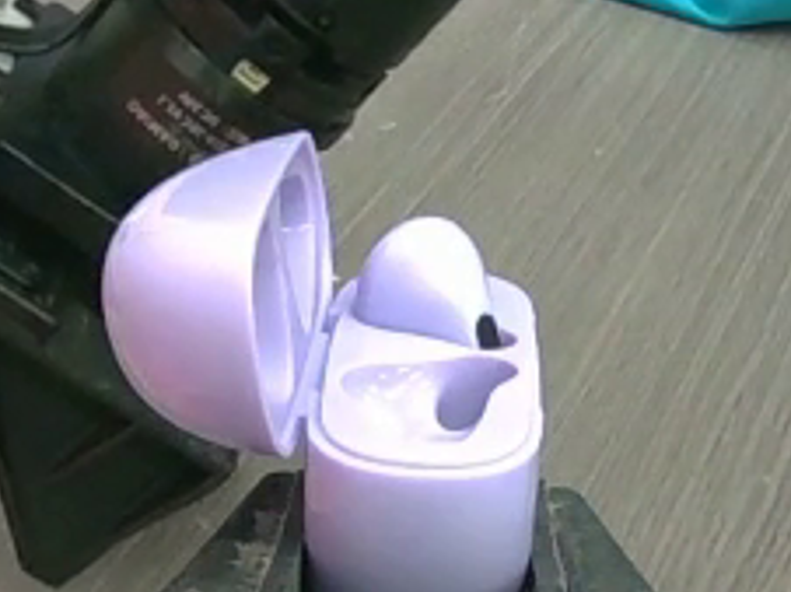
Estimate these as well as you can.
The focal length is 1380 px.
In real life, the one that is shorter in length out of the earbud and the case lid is the earbud.
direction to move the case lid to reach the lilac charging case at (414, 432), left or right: right
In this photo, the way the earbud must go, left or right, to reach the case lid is left.
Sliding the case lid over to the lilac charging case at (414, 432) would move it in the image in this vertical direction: down.
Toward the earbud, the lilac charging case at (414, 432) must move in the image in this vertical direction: up.
